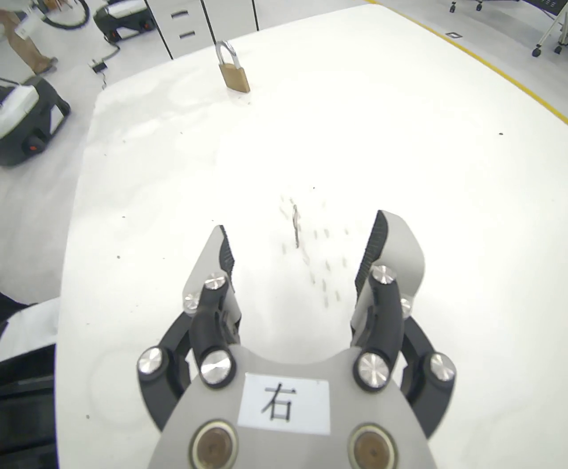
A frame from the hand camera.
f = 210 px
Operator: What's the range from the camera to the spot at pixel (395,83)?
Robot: About 269 mm
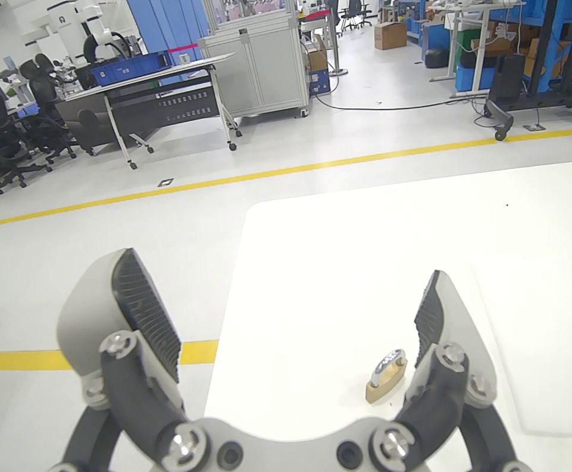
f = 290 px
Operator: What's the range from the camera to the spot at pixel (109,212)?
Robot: About 2288 mm
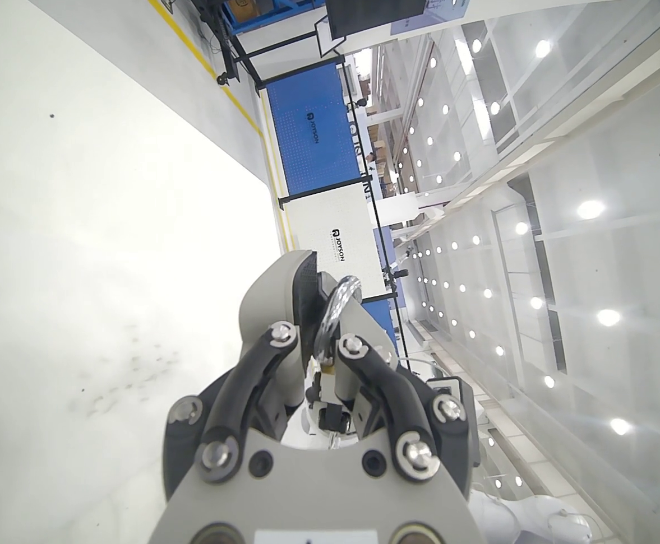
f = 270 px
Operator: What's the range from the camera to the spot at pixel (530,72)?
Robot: About 6053 mm
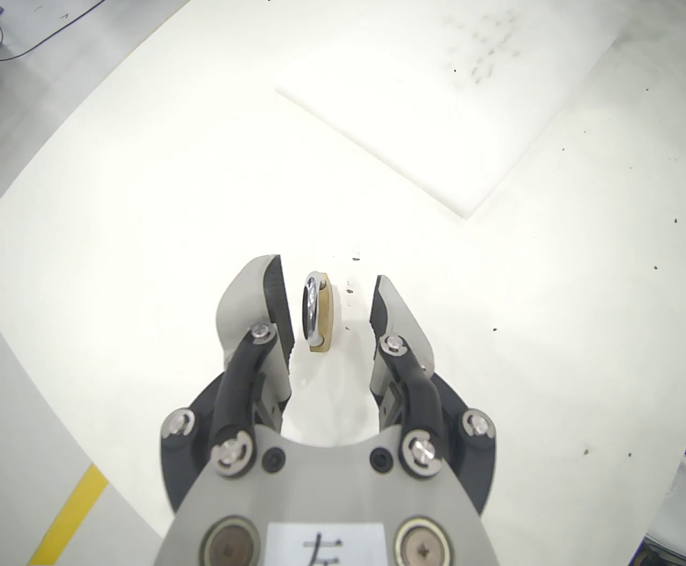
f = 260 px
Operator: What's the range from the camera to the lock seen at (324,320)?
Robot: About 150 mm
